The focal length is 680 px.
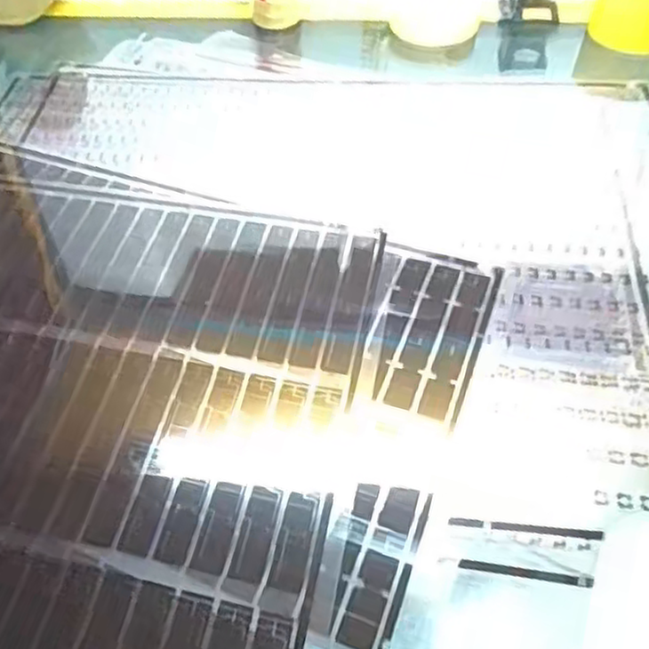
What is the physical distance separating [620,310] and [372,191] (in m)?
0.189

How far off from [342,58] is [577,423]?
1.679ft

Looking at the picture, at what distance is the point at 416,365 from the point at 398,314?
41 millimetres

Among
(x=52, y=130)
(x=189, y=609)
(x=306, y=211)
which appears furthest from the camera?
(x=52, y=130)

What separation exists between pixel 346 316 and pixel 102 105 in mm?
318

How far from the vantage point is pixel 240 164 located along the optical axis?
54.0 centimetres

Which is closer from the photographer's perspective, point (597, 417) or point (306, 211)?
point (597, 417)

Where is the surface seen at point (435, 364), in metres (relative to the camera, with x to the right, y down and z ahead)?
(0.064, 0.023, 0.408)

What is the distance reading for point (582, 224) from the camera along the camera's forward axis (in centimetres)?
48.5

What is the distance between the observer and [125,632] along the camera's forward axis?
0.310 metres

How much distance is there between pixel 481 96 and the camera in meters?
0.621

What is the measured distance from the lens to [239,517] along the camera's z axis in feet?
1.126

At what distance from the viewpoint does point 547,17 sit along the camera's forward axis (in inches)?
27.36

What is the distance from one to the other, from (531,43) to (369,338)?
0.447m

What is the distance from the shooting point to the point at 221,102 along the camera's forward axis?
1.941 ft

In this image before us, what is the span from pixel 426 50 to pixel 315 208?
27.0cm

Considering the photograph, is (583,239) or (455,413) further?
(583,239)

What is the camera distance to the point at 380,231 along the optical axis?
1.572ft

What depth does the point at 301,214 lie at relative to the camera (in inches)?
19.51

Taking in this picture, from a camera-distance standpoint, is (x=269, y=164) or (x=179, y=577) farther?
(x=269, y=164)

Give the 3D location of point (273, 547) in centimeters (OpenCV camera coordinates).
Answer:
(-2.6, 11.0, 33.6)

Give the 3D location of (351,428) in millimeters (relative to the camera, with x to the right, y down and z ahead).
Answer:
(14, 57, 377)

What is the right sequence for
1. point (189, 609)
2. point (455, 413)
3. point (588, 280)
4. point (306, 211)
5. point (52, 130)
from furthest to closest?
point (52, 130)
point (306, 211)
point (588, 280)
point (455, 413)
point (189, 609)
